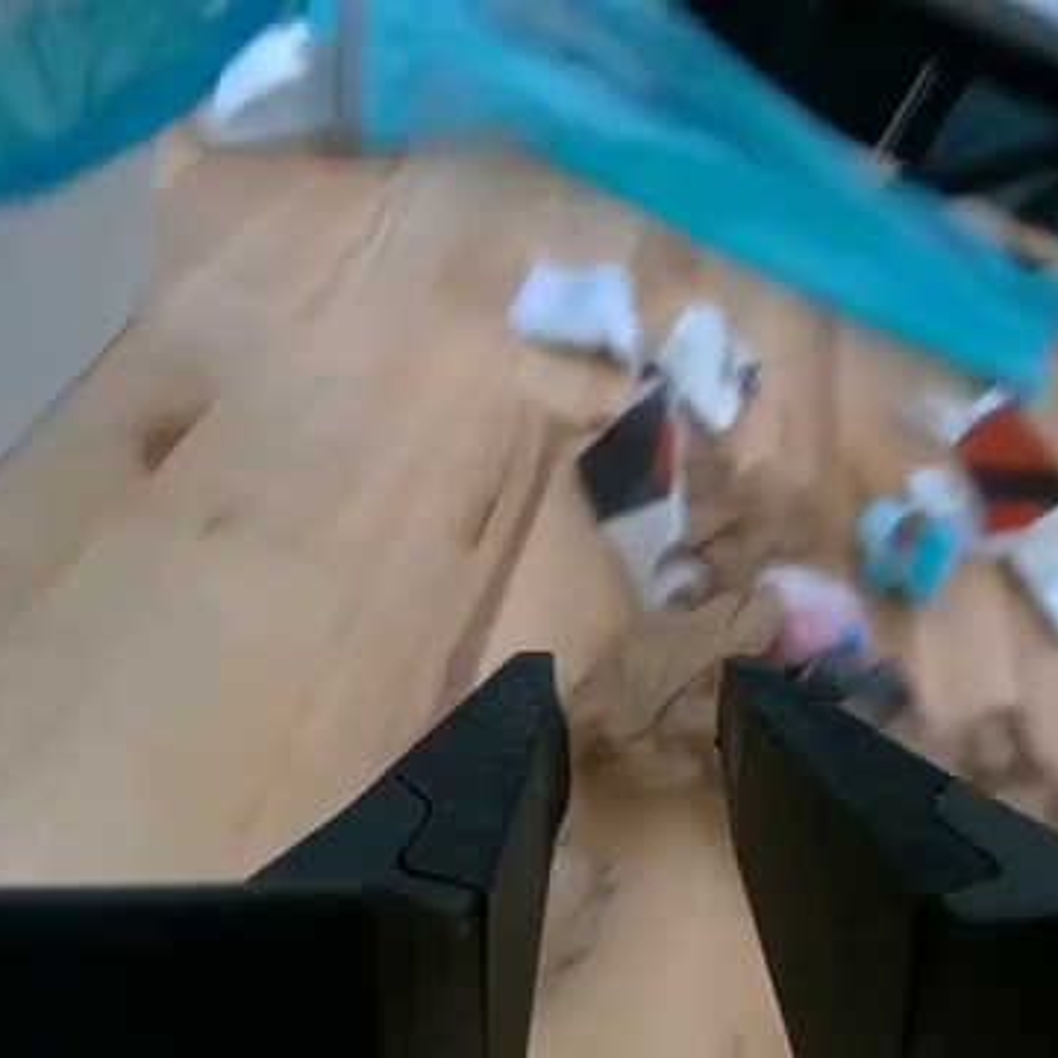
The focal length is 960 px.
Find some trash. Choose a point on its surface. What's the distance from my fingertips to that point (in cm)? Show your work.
Where the fingertips would meet: pixel (645, 706), depth ~ 11.0 cm
Trash: pixel (571, 307), depth ~ 48.7 cm
Forward = object depth - fingertip depth = 48.7 - 11.0 = 37.7 cm
Right of the fingertips ~ -0.3 cm
Down from the fingertips ~ -13.8 cm
Total distance = sqrt(forward**2 + right**2 + down**2) = sqrt(37.7**2 + (-0.3)**2 + (-13.8)**2) = 40.1 cm
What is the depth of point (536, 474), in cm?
40.1
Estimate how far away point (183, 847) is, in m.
0.255
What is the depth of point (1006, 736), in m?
0.365
